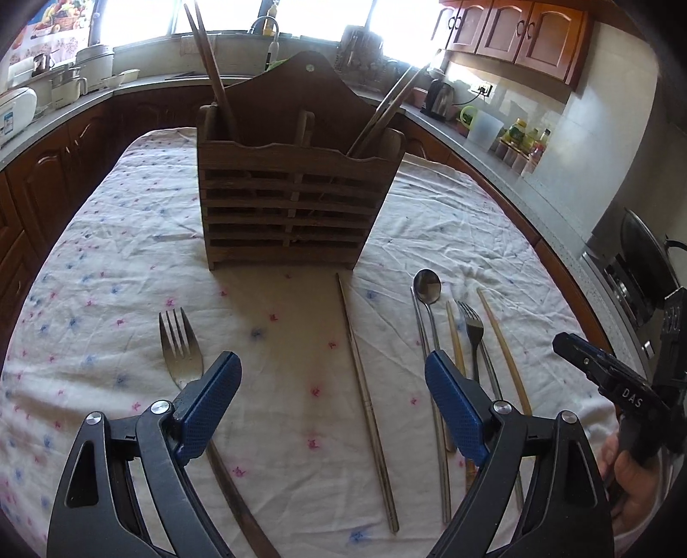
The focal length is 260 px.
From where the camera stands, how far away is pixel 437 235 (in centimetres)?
35.2

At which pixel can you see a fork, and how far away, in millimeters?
(180, 348), 161 millimeters

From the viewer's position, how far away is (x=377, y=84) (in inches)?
48.04

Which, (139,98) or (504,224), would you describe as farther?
(139,98)

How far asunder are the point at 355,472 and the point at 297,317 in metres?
0.124

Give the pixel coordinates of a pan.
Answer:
[643,257]

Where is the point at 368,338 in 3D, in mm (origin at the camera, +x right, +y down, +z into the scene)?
(31, 46, 211)

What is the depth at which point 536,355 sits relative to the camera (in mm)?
241

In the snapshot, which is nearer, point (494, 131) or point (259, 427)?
point (259, 427)

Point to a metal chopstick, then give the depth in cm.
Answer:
(364, 390), 17.9 cm

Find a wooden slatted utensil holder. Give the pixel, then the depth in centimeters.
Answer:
(292,198), 18.6 centimeters

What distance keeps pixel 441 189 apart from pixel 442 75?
5.390 ft

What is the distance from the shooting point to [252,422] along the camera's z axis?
0.145 meters

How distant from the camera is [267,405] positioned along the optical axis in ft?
0.512

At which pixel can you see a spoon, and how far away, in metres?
[427, 287], 0.255 metres

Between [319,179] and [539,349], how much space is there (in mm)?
321

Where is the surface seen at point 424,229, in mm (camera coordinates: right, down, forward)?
(131, -74, 352)

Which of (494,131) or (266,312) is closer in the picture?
(266,312)

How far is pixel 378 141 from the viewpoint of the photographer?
0.638ft

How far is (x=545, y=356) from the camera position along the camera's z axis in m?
0.244

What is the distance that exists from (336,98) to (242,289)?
180 millimetres

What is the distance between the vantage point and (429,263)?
301mm
